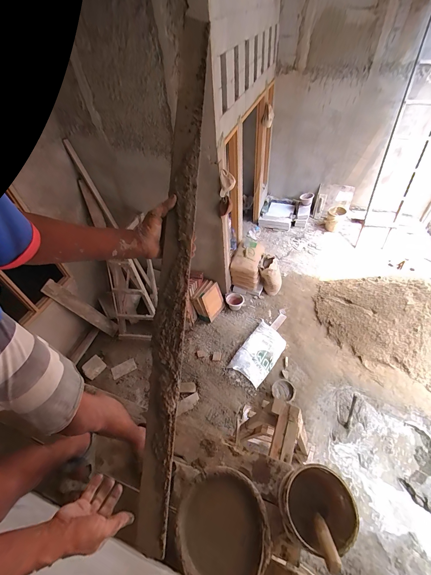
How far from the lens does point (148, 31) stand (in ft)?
5.871

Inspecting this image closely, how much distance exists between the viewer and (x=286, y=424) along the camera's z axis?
39.73 inches

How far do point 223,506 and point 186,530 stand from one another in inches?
4.30

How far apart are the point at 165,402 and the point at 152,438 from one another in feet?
0.266

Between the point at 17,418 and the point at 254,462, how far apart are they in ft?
3.278

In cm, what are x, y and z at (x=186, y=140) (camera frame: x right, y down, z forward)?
(-5.8, -30.0, 52.8)

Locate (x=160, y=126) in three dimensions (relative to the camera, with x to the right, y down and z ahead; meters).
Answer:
(-0.481, -1.405, 2.263)

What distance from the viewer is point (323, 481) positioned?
2.533 feet

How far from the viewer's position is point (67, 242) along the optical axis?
0.439m

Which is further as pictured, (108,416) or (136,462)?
(136,462)

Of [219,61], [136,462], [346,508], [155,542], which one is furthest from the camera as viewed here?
[219,61]

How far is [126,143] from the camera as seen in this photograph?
2495 millimetres

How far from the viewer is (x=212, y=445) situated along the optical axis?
0.941m

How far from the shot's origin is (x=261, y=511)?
687 millimetres

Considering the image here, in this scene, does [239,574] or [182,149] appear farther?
[239,574]

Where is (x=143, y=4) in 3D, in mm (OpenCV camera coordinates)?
(-472, -1856, 1694)

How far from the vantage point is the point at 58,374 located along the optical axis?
53.9 cm

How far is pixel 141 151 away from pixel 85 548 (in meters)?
2.788

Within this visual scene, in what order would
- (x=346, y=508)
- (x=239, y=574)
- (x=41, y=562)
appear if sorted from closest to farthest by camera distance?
(x=41, y=562) < (x=239, y=574) < (x=346, y=508)

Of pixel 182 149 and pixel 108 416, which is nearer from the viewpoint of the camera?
pixel 182 149

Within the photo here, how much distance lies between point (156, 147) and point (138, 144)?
0.659 ft

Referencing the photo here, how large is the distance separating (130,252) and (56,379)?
30.6 cm

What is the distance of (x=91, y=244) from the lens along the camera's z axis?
1.487ft
